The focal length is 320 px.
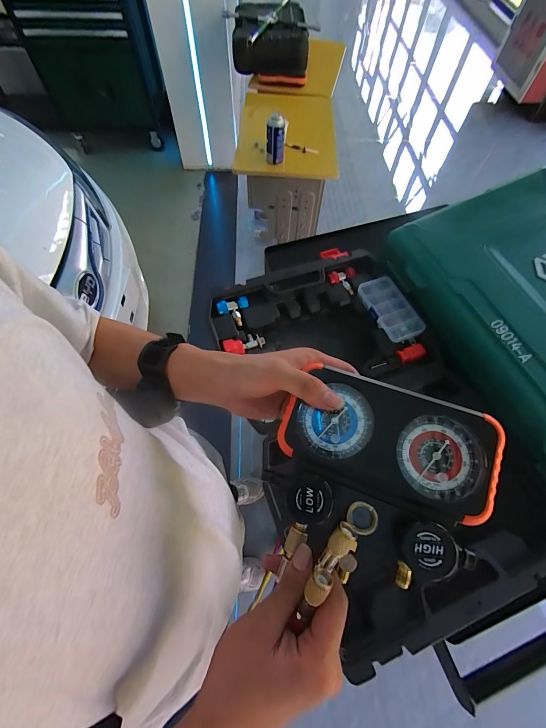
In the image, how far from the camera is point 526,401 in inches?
17.10

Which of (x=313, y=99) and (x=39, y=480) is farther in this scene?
(x=313, y=99)

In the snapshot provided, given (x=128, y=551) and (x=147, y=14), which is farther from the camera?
(x=147, y=14)

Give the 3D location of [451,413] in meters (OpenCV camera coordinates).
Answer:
(0.139, 0.038, 0.246)

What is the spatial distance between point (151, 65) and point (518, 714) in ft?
11.589

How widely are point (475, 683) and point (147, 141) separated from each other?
3021 mm

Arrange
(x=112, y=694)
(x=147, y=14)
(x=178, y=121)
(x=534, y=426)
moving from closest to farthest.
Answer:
1. (x=112, y=694)
2. (x=534, y=426)
3. (x=147, y=14)
4. (x=178, y=121)

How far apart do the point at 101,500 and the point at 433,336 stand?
1.705 ft

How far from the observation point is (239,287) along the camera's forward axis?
0.578 m

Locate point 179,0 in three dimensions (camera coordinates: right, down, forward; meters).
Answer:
(-0.464, -1.794, 1.562)

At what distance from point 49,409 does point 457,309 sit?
0.545 metres

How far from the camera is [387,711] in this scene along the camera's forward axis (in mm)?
1180

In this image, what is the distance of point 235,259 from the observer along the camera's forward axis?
2290mm

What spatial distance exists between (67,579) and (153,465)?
0.327ft

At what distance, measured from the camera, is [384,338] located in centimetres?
54.9

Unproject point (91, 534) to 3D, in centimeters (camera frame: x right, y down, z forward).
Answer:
(-11.0, 10.3, 19.1)

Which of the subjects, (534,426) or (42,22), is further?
(42,22)

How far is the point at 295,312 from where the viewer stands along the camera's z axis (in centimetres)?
58.4

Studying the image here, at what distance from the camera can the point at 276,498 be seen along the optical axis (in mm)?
416

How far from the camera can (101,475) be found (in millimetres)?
207

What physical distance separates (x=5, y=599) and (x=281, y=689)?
16.3 cm

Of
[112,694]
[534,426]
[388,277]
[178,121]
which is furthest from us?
[178,121]

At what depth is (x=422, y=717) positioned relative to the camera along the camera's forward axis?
3.820 ft
